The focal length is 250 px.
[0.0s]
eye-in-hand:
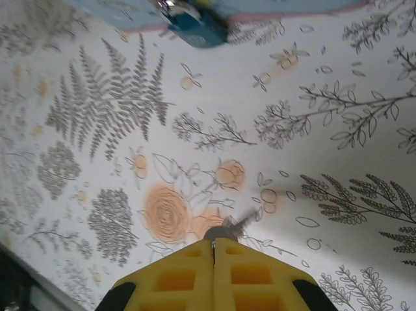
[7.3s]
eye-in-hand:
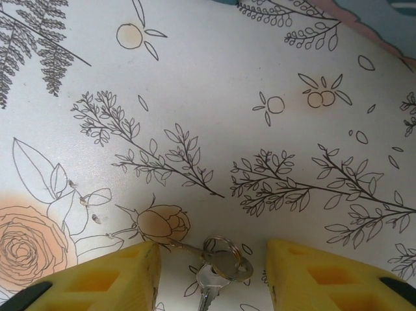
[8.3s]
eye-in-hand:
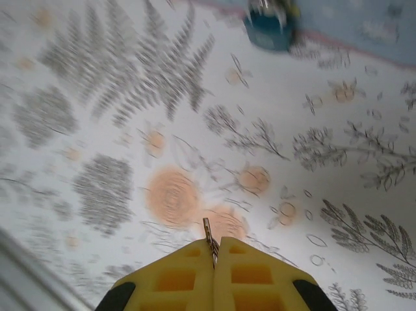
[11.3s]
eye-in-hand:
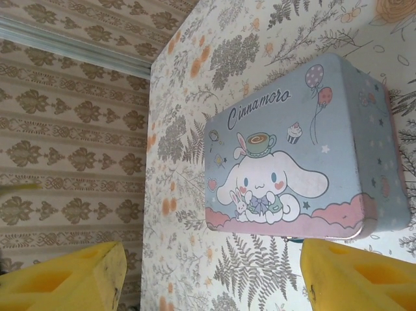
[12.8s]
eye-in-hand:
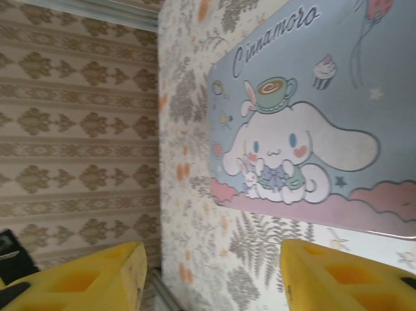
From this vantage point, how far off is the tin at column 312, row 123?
I'd estimate 0.133 m.
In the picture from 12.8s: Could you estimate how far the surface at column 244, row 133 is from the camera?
The surface at column 244, row 133 sits about 0.189 m away.
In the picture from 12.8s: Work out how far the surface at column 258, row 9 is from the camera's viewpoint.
0.295 m or so.
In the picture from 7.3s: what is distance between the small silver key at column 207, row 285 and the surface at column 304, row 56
Around 0.088 m.
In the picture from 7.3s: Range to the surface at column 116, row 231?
Depth: 0.094 m.
